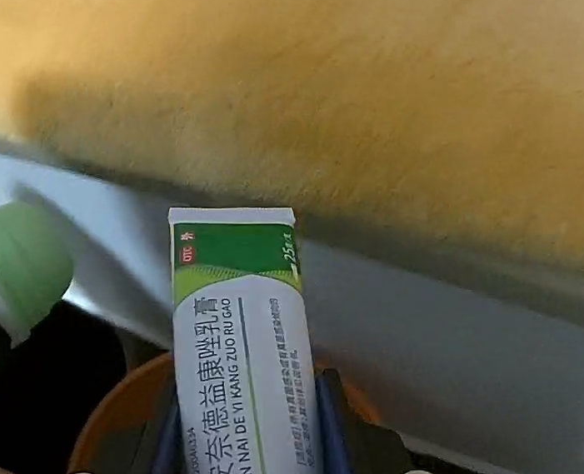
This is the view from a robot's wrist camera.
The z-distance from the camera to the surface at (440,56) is 0.152 m.
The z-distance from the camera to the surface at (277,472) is 0.090 m.
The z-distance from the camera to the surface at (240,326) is 0.115 m.
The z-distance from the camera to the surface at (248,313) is 0.118 m.
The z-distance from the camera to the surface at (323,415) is 0.101 m.
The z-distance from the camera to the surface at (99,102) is 0.206 m.
